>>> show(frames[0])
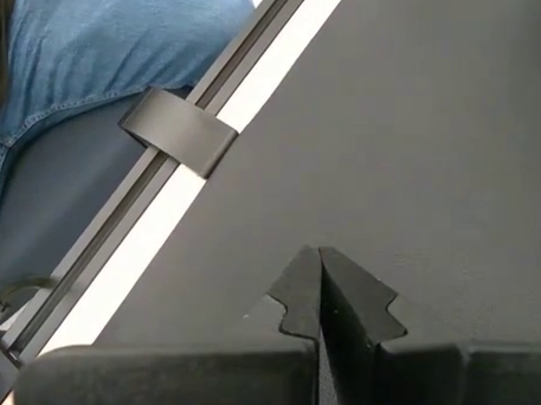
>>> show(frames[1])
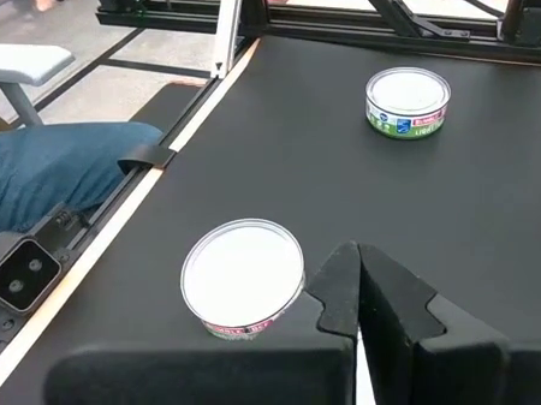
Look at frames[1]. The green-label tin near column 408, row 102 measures 8 cm across.
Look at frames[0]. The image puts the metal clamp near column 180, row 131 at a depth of 17 cm.
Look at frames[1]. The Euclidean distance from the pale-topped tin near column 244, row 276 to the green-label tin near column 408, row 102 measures 24 cm.
